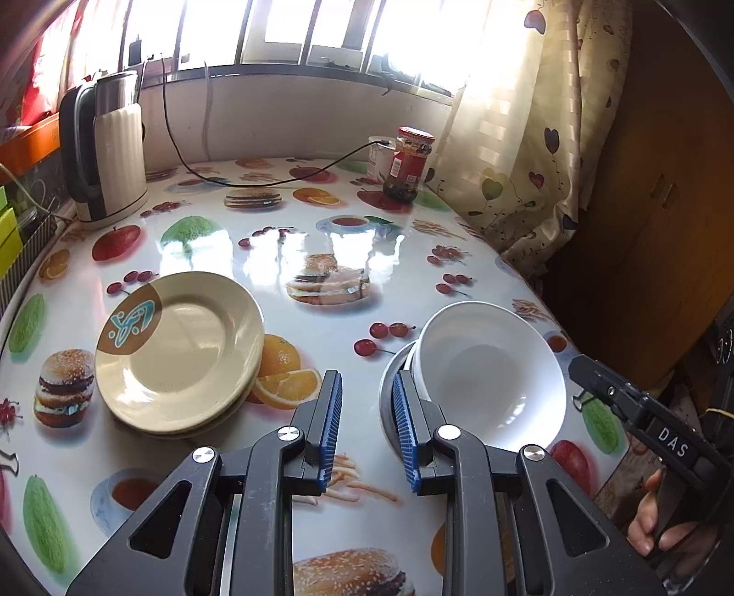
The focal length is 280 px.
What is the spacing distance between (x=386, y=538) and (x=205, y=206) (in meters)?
0.456

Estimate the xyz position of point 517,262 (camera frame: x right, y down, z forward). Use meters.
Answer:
(0.366, -0.109, 0.601)

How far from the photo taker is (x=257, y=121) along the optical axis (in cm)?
47.9

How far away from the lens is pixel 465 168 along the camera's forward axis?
22.18 inches

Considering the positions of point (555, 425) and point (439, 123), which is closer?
point (555, 425)

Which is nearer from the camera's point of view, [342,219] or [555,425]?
[555,425]

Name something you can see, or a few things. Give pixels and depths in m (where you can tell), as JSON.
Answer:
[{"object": "red-lidded jar", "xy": [408, 165], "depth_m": 0.440}, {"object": "white kettle", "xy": [110, 151]}, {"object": "curtain", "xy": [519, 151]}, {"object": "fruit-print table", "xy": [257, 257], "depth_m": 0.305}]

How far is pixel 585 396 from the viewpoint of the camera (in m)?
0.259

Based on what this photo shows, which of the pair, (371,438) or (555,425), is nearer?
(555,425)

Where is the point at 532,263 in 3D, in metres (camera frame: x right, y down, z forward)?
(0.410, -0.108, 0.597)

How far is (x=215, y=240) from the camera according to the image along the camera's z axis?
31.1cm

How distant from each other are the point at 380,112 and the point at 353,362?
1.972ft

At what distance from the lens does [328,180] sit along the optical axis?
1.643 feet

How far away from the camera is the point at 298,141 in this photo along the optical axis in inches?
21.58

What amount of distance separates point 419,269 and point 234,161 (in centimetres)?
47.0

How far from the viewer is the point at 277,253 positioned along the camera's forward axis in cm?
31.6

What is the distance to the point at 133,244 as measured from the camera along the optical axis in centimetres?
27.3

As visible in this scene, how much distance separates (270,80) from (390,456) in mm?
665
